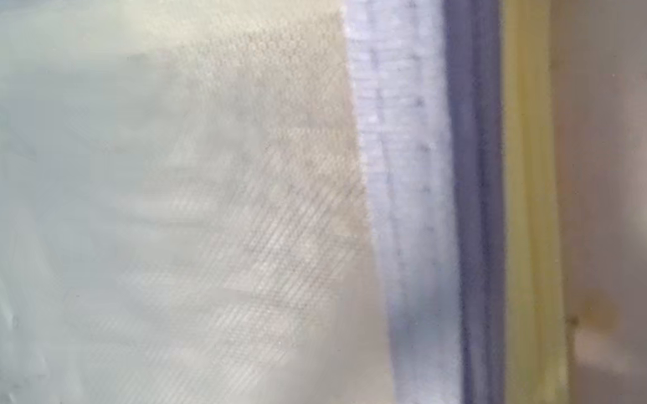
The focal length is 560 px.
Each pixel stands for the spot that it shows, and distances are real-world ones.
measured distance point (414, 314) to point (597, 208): 3cm
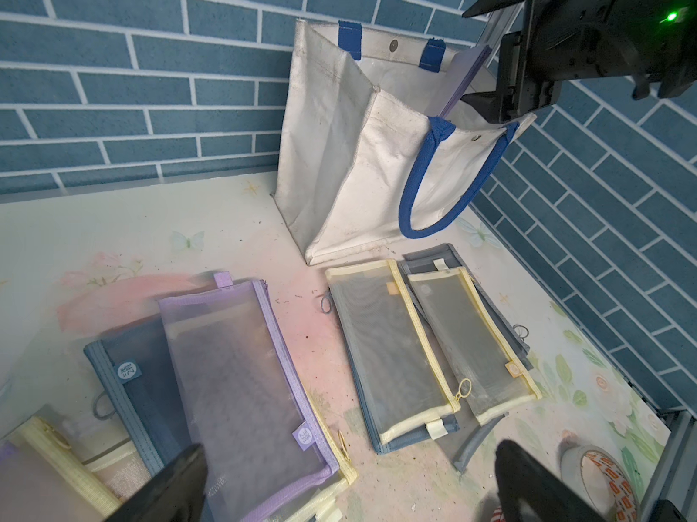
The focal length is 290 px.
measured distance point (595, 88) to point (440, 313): 48cm
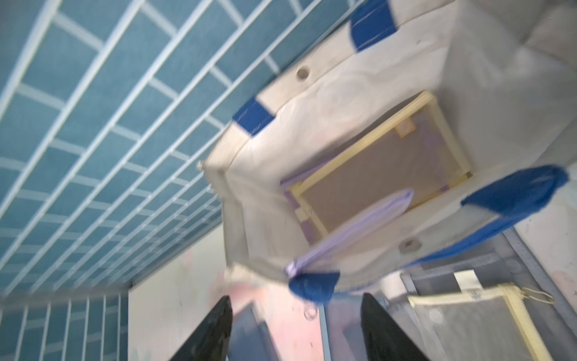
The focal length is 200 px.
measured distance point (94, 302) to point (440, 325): 90cm
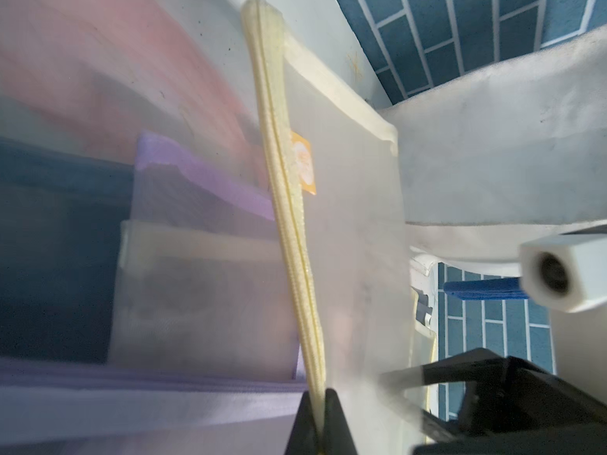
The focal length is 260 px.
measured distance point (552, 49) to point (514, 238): 15cm
